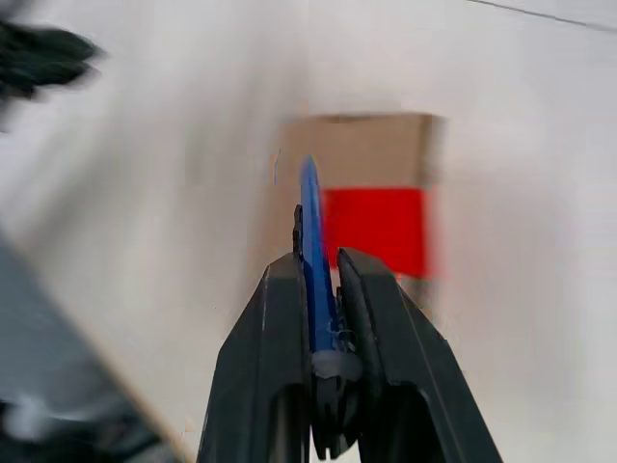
proximity winner the spot at pixel x=132, y=388 vs the spot at pixel x=357, y=353: the spot at pixel x=357, y=353
the spot at pixel x=317, y=242 depth from viewpoint: 0.091 meters
depth at the spot at pixel x=335, y=355: 0.064 meters
Distance (the spot at pixel x=317, y=242, the spot at pixel x=132, y=388): 0.277 meters
the spot at pixel x=293, y=265 observed depth: 0.082 meters
the spot at pixel x=289, y=336 distance to camera: 0.062 meters
